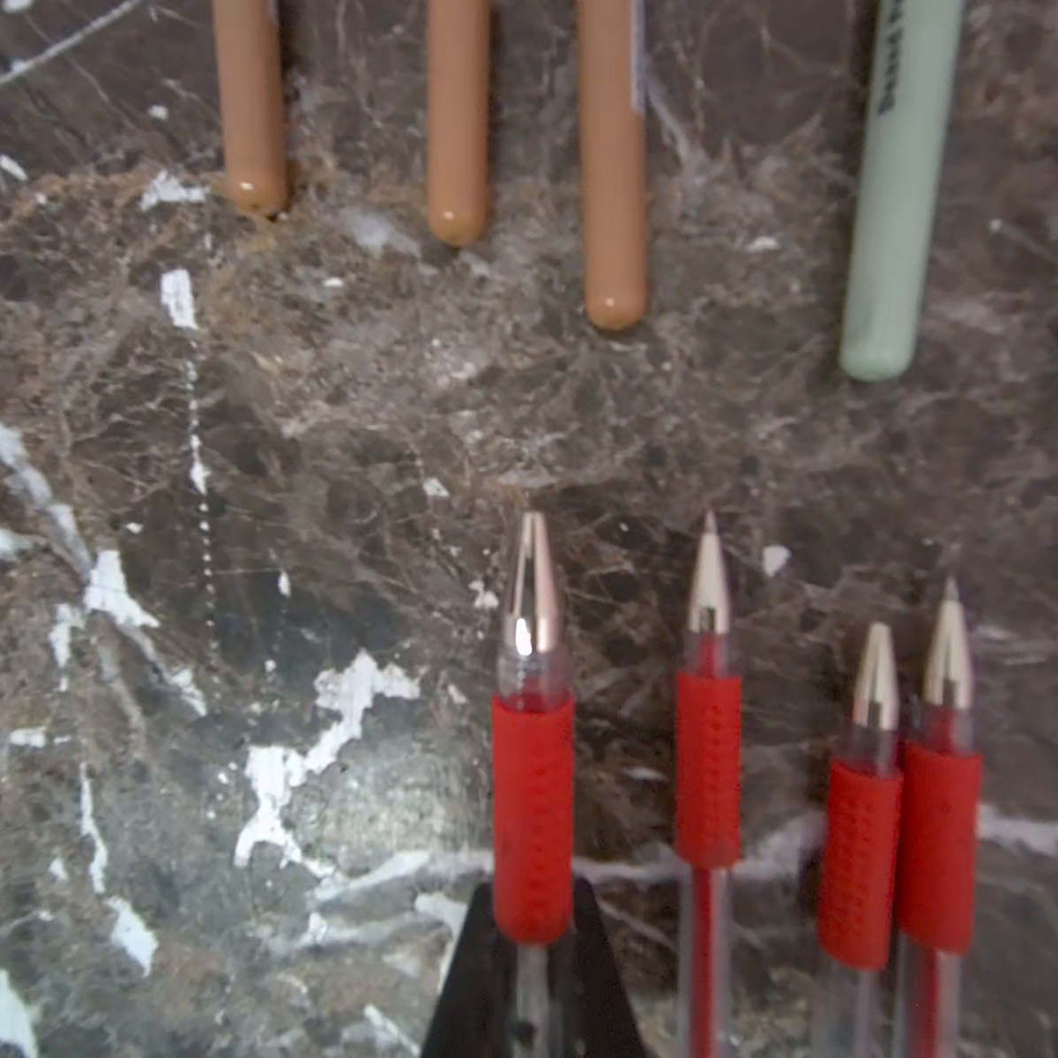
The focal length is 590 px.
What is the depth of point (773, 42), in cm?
10.1
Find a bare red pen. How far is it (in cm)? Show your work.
Location: (526, 718)
Endpoints: (495, 782), (572, 782)
Size in pixels = 572 - 495 = 77 px
Physical size: about 1.1 cm
Depth = focal length * physical size / size in pixels = 590 * 1.1 / 77 = 8.4 cm
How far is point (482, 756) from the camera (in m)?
0.11
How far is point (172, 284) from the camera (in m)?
0.12
